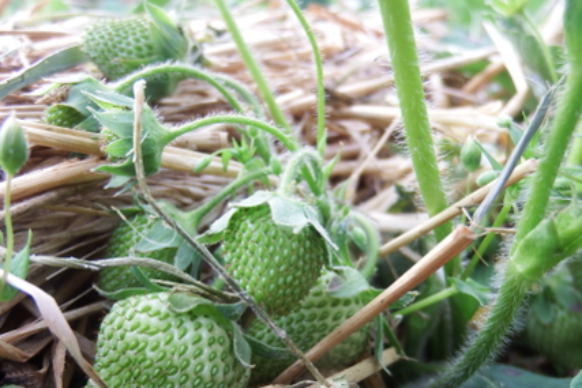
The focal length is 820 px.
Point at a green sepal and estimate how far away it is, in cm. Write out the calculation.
Pixel: (278, 215)
Opposite edges: (210, 226), (318, 215)
Apparent size = sqrt((318 - 210)^2 + (226 - 215)^2) = 109 px
Actual size ≈ 2.0 cm
Distance from the camera = focal length * actual size / apparent size = 820 * 2.0 / 109 = 15.0 cm
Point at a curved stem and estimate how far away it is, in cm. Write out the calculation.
Pixel: (198, 75)
Opposite edges: (115, 83), (255, 97)
Apparent size = sqrt((255 - 115)^2 + (97 - 83)^2) = 141 px
Actual size ≈ 3.2 cm
Distance from the camera = focal length * actual size / apparent size = 820 * 3.2 / 141 = 18.6 cm
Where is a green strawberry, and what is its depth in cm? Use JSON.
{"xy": [157, 366], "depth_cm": 14.4}
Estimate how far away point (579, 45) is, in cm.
13.6
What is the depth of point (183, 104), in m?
0.211
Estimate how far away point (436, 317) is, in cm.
19.5
